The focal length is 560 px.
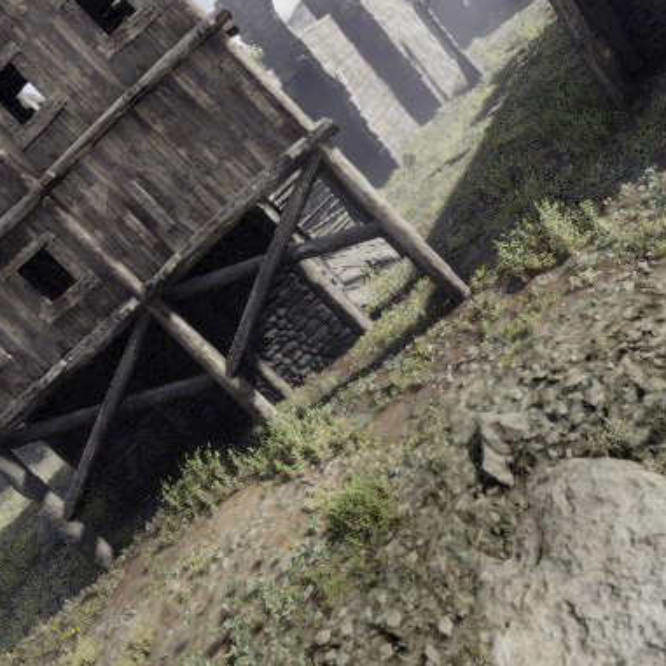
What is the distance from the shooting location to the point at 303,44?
21819mm

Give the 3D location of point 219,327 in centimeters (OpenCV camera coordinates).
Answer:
(-278, -20, 1347)

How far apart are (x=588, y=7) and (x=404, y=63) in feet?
44.5

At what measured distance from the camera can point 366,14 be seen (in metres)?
24.6

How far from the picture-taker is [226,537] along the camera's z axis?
402 inches

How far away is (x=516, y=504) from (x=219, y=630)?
4.23 meters

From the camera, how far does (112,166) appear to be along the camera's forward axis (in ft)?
33.5

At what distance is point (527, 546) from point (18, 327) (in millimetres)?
9755

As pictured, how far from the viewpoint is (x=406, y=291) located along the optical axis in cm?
1422

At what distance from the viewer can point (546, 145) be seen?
14.8 m

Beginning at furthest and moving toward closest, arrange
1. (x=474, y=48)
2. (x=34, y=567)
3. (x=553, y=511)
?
1. (x=474, y=48)
2. (x=34, y=567)
3. (x=553, y=511)

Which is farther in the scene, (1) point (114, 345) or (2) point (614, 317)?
(1) point (114, 345)

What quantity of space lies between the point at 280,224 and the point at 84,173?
388 centimetres

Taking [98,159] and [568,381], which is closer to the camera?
[568,381]

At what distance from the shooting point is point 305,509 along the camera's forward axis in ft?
31.7

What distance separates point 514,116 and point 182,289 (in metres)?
13.7

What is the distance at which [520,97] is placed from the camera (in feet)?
65.4

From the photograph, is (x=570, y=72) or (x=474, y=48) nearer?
(x=570, y=72)

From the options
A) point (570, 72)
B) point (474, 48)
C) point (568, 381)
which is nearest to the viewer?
point (568, 381)

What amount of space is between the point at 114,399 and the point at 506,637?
27.7 feet

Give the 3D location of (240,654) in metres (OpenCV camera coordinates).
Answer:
(-1.16, 3.85, 7.32)

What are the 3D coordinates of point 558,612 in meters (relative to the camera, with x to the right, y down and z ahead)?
(2.10, 2.57, 5.77)

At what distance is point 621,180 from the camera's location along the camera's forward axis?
35.1 feet
